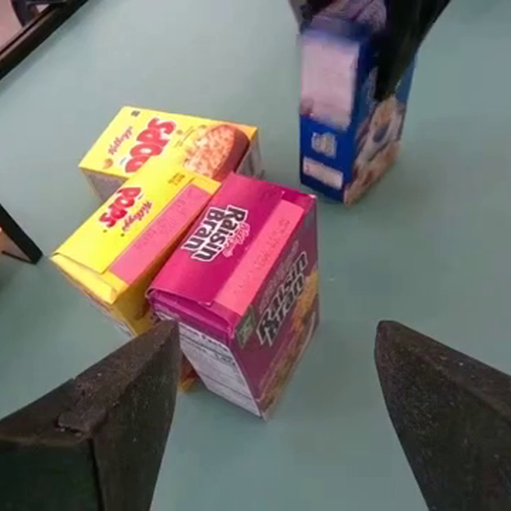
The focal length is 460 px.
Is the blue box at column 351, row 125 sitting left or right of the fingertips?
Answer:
right
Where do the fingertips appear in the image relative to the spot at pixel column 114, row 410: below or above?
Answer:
above
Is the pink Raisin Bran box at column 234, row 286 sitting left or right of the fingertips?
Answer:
left
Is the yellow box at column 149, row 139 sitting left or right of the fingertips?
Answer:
left
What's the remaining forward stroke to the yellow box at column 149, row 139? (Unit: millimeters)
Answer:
roughly 264 millimeters
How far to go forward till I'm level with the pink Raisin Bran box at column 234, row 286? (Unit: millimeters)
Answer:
roughly 64 millimeters
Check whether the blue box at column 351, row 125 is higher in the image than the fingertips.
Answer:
yes
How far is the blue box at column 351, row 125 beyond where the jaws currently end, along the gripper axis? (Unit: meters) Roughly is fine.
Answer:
roughly 0.20 meters
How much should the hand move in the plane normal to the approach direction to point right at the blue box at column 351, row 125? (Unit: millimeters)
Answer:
right by 59 millimeters and up by 37 millimeters
